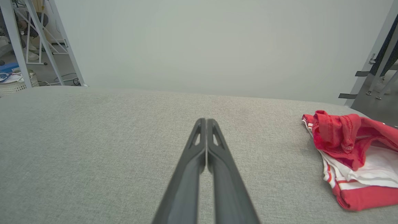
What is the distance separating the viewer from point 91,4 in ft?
2.014

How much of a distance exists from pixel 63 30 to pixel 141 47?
355mm

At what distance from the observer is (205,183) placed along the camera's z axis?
23.5cm

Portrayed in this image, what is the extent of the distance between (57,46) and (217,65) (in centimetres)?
289.2

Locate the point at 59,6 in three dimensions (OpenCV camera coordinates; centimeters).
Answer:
(-55.4, -42.1, 63.7)

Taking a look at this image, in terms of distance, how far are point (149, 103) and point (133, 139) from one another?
13.6 cm

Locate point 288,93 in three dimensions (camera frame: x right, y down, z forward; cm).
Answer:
(36.1, -7.3, 67.3)

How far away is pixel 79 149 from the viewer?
28.7cm

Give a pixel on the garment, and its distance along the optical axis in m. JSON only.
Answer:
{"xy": [363, 156], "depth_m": 0.244}

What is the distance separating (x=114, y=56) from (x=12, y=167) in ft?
1.861

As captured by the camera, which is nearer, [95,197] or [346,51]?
[95,197]

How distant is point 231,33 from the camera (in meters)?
0.585

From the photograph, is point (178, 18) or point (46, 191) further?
point (178, 18)

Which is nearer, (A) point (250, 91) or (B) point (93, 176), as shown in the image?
(B) point (93, 176)

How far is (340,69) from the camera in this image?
0.587m

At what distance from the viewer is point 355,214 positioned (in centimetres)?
20.1

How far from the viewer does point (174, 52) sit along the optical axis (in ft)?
2.171

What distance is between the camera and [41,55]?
6.706 feet
